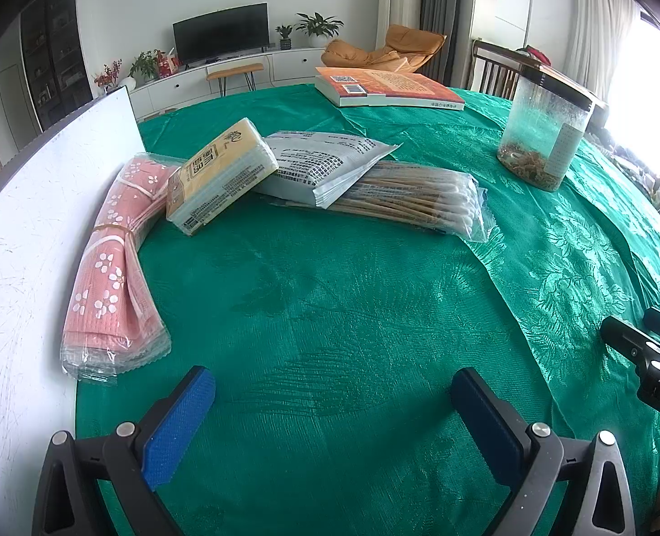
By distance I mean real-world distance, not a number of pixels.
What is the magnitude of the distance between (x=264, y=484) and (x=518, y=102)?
34.6cm

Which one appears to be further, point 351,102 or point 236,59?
point 236,59

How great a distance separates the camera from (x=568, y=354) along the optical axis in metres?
0.109

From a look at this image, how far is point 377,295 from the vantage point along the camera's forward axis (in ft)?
0.450

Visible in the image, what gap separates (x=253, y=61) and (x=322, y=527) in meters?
2.798

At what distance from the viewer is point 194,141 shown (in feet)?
0.898

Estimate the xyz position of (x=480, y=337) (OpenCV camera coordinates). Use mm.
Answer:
(74, 33, 120)

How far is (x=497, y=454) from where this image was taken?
60 mm

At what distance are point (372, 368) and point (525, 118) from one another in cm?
27.0

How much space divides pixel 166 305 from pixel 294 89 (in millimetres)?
418

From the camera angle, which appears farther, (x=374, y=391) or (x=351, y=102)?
(x=351, y=102)

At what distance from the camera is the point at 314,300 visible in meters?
0.135

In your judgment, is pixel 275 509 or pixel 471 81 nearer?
pixel 275 509

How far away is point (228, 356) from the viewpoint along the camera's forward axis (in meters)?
0.115

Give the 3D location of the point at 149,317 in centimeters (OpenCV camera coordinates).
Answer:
(-8.5, 2.1, 11.0)

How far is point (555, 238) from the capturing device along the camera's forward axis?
170 millimetres

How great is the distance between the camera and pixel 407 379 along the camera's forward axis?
0.357ft

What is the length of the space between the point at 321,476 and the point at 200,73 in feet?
9.245

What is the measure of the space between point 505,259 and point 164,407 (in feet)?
0.638

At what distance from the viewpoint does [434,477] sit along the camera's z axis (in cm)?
8.1

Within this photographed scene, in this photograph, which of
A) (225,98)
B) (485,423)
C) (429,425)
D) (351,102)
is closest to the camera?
(485,423)

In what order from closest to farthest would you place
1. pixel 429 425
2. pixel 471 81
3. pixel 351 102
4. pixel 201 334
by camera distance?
pixel 429 425
pixel 201 334
pixel 351 102
pixel 471 81

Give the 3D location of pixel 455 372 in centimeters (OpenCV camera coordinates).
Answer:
(5.6, 4.6, 11.0)
